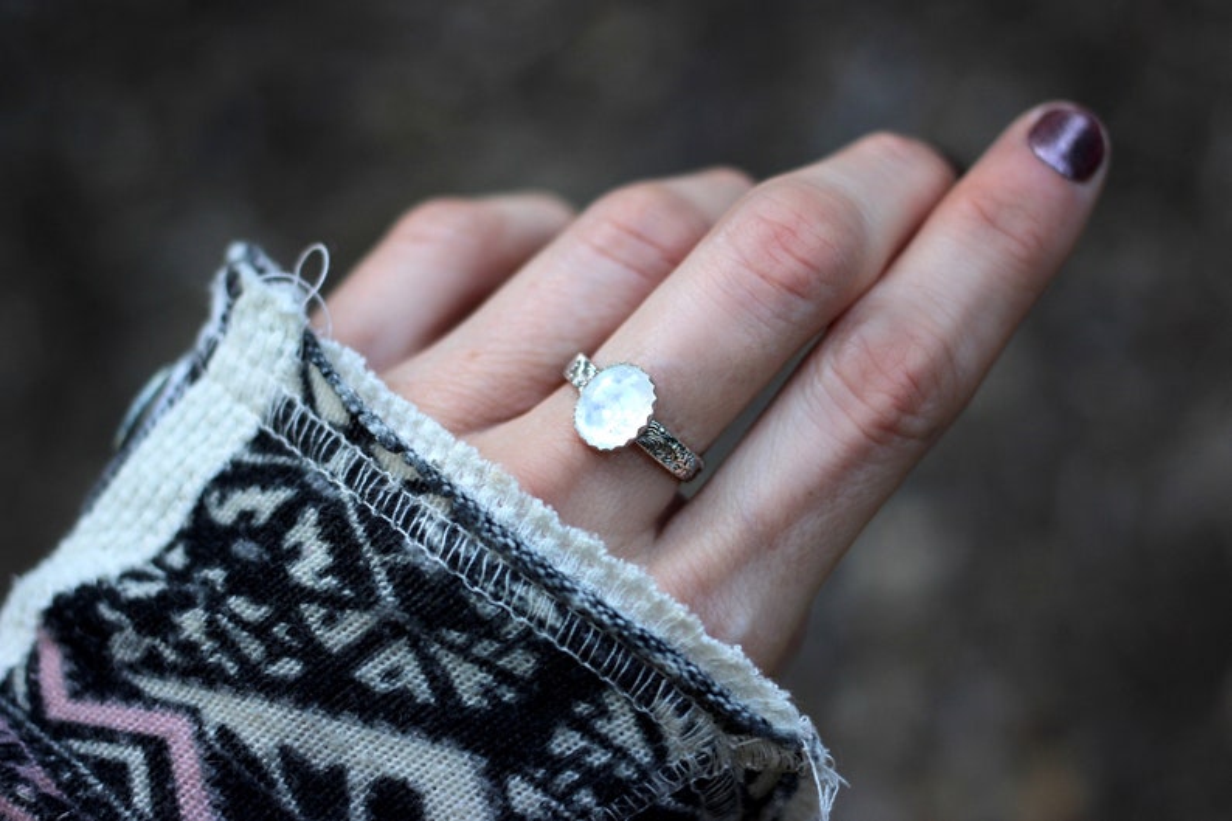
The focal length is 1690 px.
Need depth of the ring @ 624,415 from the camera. 20.1 centimeters.
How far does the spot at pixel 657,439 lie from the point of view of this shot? 20.4 centimeters.
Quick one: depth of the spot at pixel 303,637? 19.1 centimeters.
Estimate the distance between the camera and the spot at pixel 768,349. 21.2 centimeters.
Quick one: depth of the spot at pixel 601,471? 20.4 centimeters.
